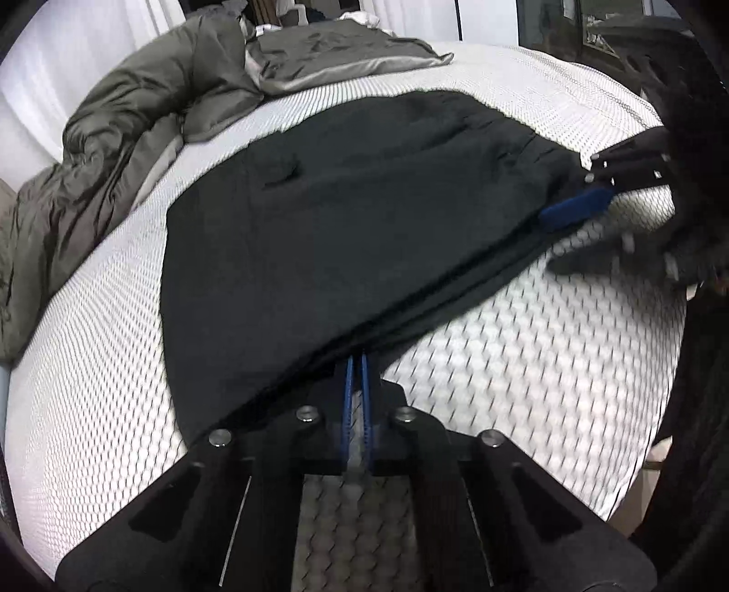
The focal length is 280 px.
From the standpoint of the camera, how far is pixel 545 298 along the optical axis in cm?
14.5

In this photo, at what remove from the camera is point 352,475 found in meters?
0.115

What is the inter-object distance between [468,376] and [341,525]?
0.329 ft

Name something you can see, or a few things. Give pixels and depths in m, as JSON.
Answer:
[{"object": "honeycomb-textured cover", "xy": [524, 346], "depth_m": 0.134}]

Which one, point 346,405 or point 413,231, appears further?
point 413,231

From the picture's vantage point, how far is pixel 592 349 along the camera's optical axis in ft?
0.390

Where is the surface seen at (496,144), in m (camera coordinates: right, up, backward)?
(0.101, 0.105, -0.165)

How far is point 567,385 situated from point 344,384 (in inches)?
4.77

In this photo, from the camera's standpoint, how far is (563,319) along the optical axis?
13.5 cm

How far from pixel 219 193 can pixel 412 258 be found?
0.181 metres

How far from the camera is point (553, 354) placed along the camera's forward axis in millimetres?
126

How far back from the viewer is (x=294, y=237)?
0.542 ft

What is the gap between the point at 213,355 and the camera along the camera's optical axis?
138mm

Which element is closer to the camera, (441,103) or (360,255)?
(360,255)

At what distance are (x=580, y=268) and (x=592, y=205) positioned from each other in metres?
0.060

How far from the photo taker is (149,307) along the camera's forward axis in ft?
0.717

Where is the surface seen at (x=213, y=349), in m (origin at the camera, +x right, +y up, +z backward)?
(-0.081, -0.034, -0.140)

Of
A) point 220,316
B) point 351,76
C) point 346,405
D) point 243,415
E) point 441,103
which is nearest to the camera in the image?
point 346,405
